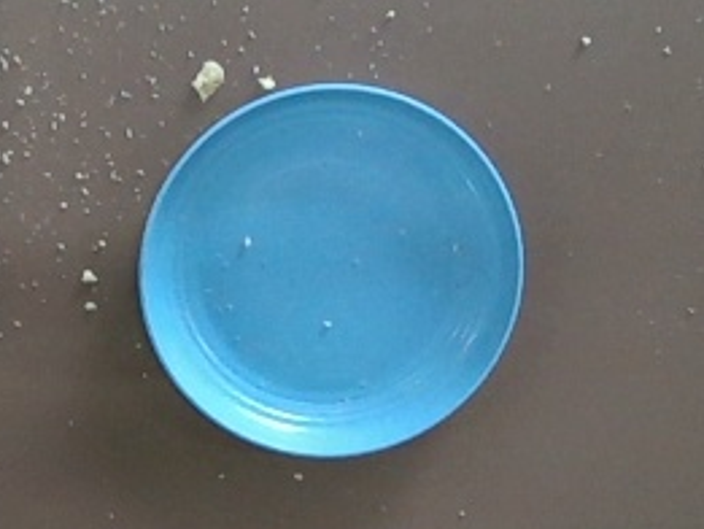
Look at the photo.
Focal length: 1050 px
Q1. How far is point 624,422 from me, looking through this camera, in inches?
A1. 24.0 in.

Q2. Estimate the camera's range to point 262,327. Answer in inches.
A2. 22.2 in.

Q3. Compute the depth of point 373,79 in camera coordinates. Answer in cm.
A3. 54.8 cm.

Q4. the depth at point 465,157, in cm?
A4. 54.3 cm.

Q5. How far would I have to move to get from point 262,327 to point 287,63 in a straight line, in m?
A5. 0.140 m.

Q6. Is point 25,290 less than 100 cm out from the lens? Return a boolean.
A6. True

